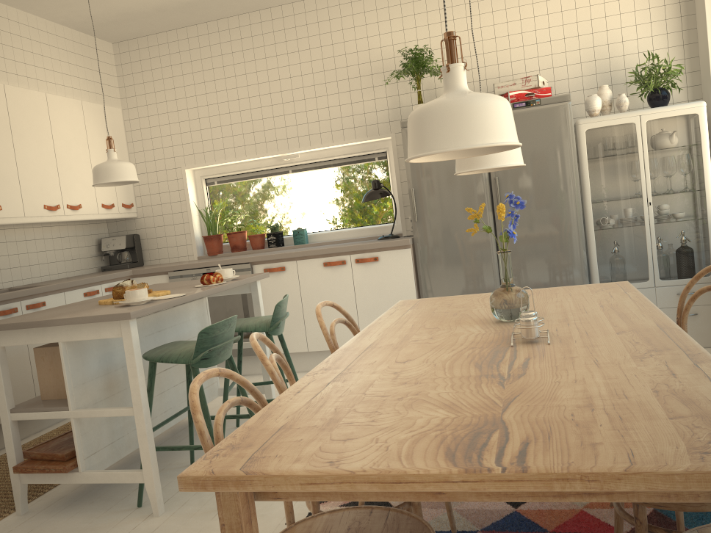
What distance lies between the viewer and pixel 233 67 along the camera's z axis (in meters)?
5.41

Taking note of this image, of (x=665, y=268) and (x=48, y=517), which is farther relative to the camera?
(x=665, y=268)

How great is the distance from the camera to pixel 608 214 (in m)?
4.35

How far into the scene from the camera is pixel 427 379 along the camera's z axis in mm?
1415

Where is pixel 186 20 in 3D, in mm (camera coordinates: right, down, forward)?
(-1386, -2020, 5344)

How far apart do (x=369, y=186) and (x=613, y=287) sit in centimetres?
322

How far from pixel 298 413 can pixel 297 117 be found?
14.2 ft

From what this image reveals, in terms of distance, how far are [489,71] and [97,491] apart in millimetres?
3827

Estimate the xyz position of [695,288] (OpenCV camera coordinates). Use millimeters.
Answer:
(2212, 146, 4258)

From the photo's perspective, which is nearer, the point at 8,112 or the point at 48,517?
the point at 48,517

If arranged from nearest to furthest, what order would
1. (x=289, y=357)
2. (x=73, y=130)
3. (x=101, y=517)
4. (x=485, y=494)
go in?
1. (x=485, y=494)
2. (x=101, y=517)
3. (x=289, y=357)
4. (x=73, y=130)

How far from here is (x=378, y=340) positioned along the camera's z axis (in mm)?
1921

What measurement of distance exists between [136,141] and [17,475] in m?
3.54

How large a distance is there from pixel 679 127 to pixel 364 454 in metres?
3.97

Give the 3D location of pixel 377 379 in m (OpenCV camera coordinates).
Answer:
(0.05, 0.25, 1.47)

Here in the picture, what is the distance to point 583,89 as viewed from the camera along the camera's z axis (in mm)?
4735

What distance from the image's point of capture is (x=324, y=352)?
16.2ft

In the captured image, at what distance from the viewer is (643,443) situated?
0.93 meters

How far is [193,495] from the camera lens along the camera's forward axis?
286 centimetres

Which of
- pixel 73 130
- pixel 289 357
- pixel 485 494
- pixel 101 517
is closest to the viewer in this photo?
pixel 485 494

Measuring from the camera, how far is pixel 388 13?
16.5 feet

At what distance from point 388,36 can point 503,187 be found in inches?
62.0

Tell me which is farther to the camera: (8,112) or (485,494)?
(8,112)
